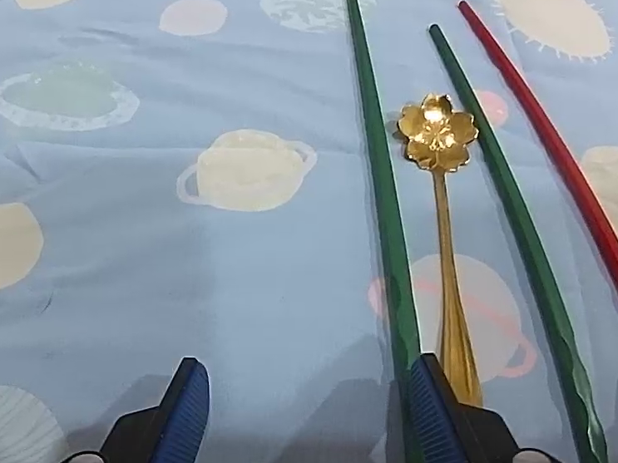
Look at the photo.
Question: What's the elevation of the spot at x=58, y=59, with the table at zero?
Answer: ~0.000 m

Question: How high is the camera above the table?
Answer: ~0.138 m

